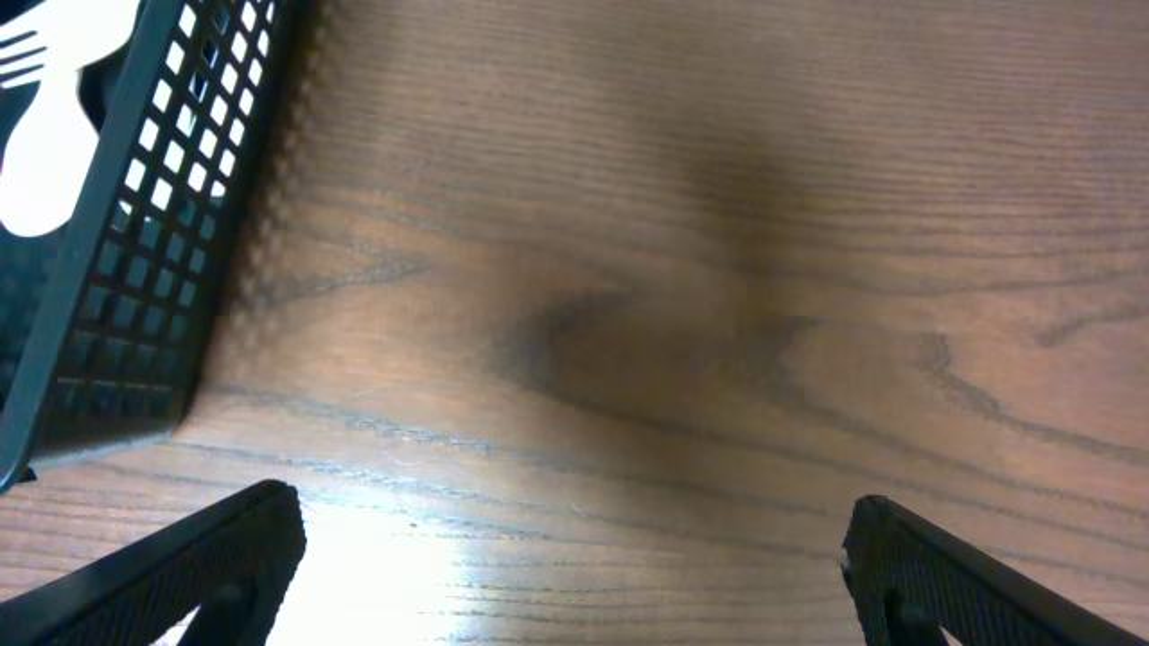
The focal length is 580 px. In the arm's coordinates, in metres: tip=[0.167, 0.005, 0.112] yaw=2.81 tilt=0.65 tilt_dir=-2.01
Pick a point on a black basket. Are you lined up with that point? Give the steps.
Black basket: at (110, 284)
Where the gripper would land if it went straight down: (542, 486)
Offset right in the image ≈ -0.116 m
Offset up in the image ≈ 0.053 m
Image right, in the arm's axes = (cos(yaw), sin(yaw)) = (cos(2.81), sin(2.81)) = (-0.946, 0.326)
Image up, in the arm's axes = (-sin(yaw), cos(yaw)) = (-0.326, -0.946)
Move = offset right · image right + offset up · image up = -0.116 · (-0.946, 0.326) + 0.053 · (-0.326, -0.946) = (0.092, -0.088) m
New position = tip + move = (0.167, 0.005) + (0.092, -0.088) = (0.259, -0.083) m
Length of the move = √(0.092² + (-0.088)²) = 0.127 m
Lined up (within 0.02 m)? 0.127 ≥ 0.02, so no
